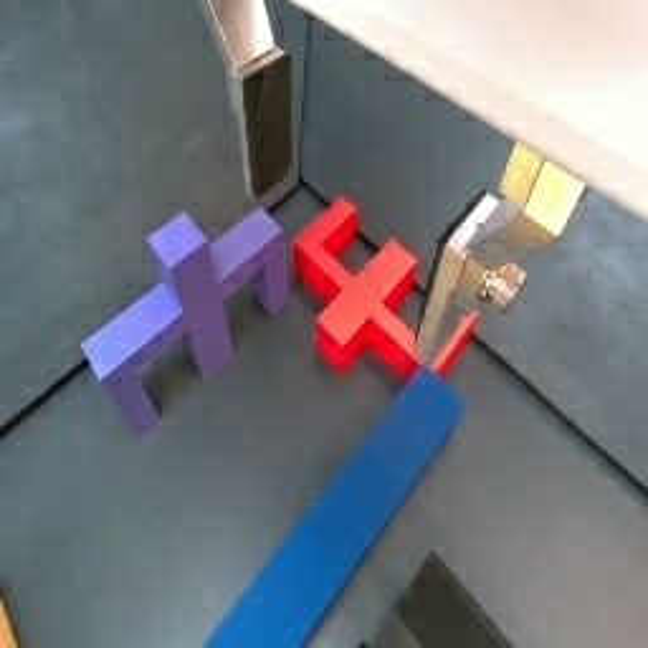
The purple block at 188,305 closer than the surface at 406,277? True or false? True.
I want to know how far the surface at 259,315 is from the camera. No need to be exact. 0.37 meters.
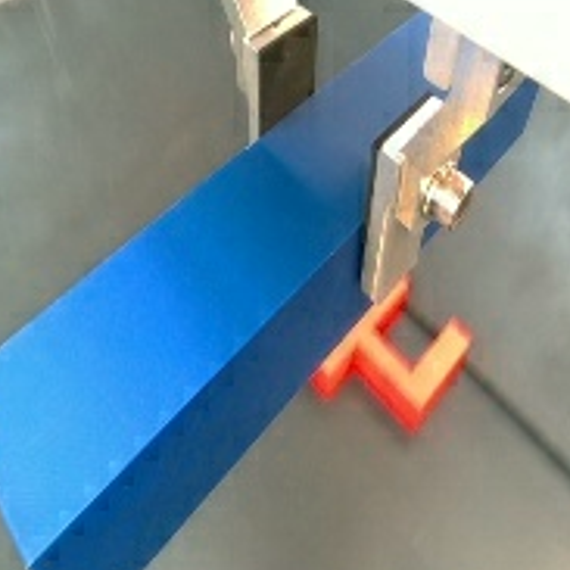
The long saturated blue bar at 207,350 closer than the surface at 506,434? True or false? True.
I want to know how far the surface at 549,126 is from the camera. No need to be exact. 0.36 meters.
